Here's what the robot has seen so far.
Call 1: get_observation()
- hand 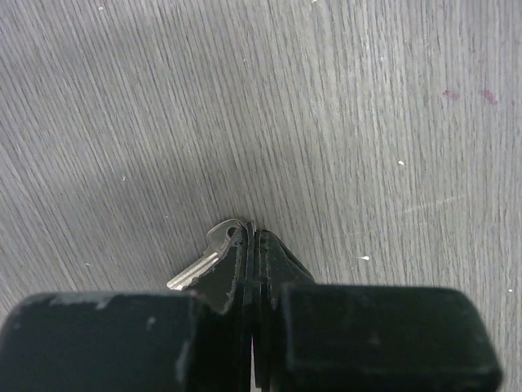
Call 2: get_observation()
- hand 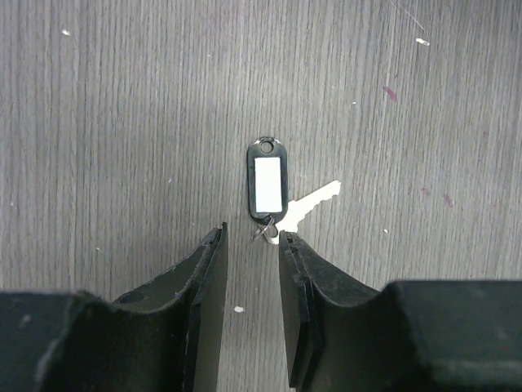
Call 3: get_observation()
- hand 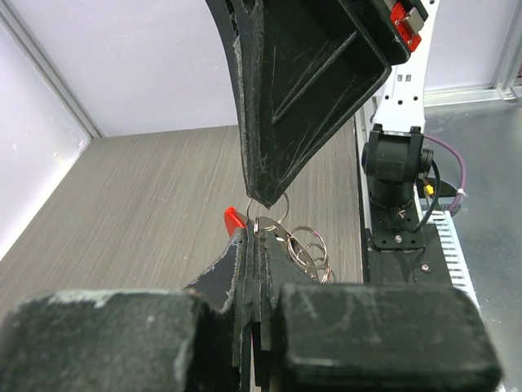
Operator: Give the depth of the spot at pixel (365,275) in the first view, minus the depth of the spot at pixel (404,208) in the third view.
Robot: -33.9 cm
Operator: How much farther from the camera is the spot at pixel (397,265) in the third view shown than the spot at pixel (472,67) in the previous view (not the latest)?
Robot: 26.6 cm
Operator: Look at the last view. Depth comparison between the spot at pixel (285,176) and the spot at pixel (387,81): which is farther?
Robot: The spot at pixel (387,81)
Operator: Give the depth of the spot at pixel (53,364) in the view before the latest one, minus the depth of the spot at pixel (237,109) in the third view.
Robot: -11.5 cm
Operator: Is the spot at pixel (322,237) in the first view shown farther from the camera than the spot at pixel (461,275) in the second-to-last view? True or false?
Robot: False
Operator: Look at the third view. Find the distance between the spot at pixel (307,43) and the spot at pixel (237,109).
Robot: 4.0 cm
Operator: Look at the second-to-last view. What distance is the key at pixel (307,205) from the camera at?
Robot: 18.1 cm
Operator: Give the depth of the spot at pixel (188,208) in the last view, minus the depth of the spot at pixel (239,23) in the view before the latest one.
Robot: 45.3 cm
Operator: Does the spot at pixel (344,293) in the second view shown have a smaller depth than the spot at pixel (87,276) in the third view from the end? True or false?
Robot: True
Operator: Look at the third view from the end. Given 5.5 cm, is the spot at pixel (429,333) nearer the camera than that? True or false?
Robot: True
